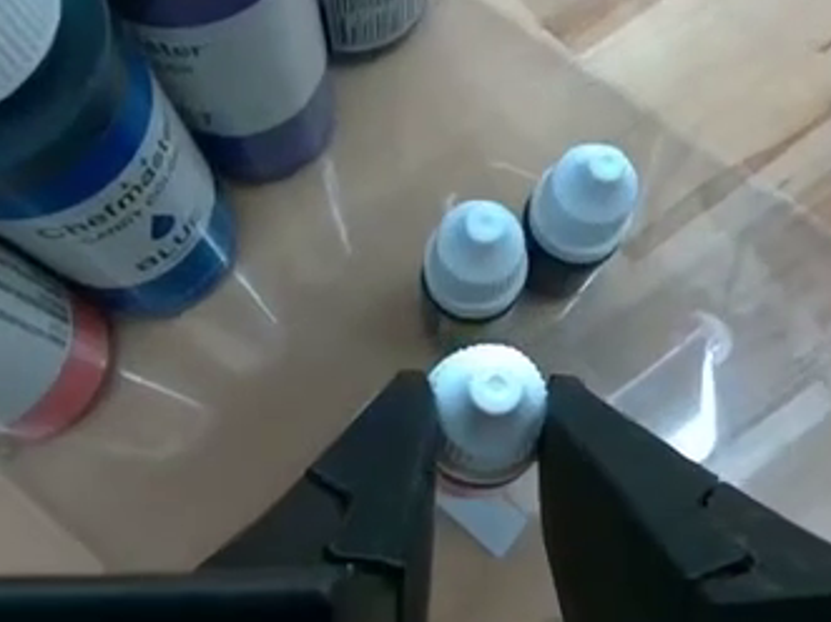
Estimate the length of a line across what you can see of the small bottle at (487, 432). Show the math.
Real size ≈ 1.8 cm
Edge pixels: (487, 344), (487, 487)
Size in pixels = 487 - 344 = 143 px
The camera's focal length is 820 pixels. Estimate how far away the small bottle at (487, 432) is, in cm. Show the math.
Depth = focal length * real size / size in pixels = 820 * 1.8 / 143 = 10.3 cm
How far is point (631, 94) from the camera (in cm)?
18.8
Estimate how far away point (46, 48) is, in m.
0.09
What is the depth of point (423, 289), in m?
0.17
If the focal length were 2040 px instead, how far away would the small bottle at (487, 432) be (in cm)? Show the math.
Depth = focal length * real size / size in pixels = 2040 * 1.8 / 143 = 25.7 cm
